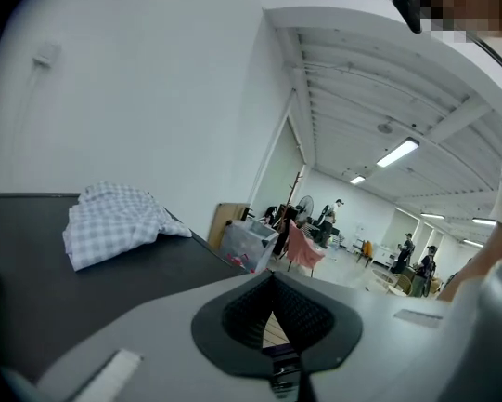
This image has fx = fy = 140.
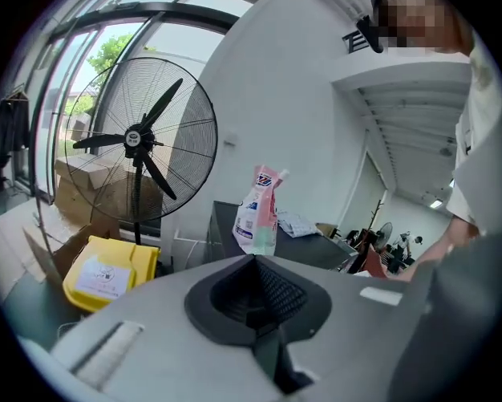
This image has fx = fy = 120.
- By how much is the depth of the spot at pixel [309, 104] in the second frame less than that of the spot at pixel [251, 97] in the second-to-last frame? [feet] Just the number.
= 0.6
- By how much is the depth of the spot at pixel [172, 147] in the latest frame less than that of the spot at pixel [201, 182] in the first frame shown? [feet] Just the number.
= 1.7
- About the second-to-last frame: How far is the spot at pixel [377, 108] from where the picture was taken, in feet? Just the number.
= 3.9
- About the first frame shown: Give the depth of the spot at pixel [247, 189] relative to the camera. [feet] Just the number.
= 5.6
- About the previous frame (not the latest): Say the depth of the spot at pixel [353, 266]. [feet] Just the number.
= 10.3
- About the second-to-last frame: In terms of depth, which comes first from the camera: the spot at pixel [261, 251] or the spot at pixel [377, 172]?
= spot at pixel [261, 251]
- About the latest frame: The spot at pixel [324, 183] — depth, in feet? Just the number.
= 4.2
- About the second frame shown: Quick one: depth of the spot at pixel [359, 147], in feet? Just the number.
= 4.4
